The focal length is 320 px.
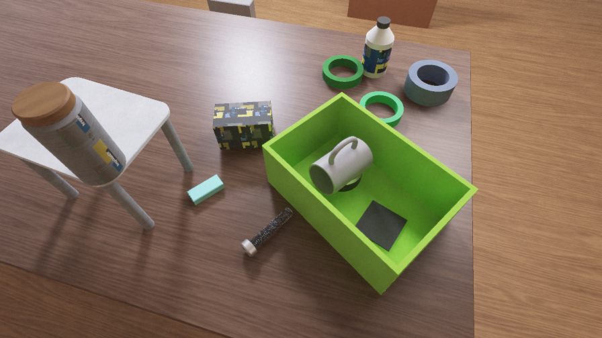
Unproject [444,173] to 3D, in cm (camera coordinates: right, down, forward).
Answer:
(23.8, 0.7, 53.3)

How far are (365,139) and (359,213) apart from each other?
150 mm

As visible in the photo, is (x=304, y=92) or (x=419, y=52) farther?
(x=419, y=52)

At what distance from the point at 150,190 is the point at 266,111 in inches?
11.20

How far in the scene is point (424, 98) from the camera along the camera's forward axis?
29.90 inches

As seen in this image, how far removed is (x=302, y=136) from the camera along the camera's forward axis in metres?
0.62

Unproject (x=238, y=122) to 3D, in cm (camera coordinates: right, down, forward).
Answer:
(-12.8, -9.5, 65.3)

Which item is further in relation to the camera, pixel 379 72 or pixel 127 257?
pixel 379 72

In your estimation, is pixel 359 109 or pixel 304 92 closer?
pixel 359 109

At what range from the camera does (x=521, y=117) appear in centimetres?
191.2

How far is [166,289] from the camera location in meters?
0.54

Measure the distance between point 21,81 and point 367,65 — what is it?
0.90m

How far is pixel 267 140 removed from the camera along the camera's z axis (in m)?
0.69

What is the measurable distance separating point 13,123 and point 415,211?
0.71m

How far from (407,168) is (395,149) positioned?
0.04 meters

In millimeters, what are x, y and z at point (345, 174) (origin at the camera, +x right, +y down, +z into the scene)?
(76, 9, 552)

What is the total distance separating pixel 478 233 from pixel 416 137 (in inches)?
40.91

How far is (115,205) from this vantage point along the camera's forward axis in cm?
63.3

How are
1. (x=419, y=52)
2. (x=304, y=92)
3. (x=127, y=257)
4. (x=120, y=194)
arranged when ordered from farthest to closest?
(x=419, y=52), (x=304, y=92), (x=127, y=257), (x=120, y=194)

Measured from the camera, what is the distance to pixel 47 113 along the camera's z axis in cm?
34.2

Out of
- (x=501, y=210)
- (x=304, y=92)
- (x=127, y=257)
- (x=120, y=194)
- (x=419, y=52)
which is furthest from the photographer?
(x=501, y=210)

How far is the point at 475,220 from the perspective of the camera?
1.54 metres

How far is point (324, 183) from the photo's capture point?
59.8 centimetres
